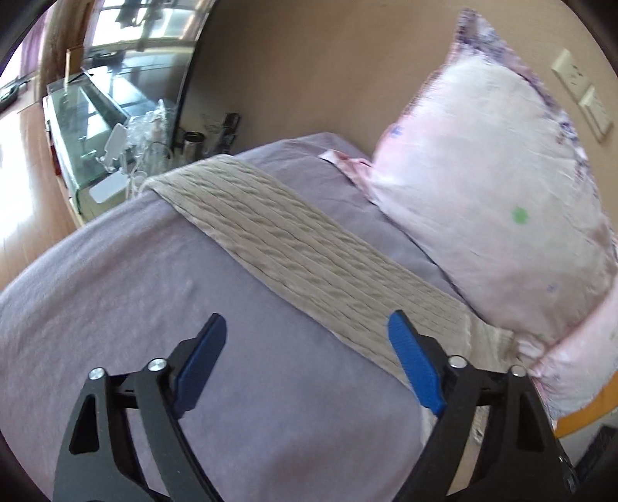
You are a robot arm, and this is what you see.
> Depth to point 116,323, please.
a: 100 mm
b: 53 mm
a
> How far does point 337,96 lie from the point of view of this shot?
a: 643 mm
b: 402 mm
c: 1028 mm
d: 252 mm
b
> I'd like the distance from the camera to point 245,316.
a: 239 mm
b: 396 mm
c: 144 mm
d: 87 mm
c
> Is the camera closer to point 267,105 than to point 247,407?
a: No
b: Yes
a
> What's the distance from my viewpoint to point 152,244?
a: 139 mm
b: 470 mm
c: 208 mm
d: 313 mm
a
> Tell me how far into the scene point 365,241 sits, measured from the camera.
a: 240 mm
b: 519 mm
a
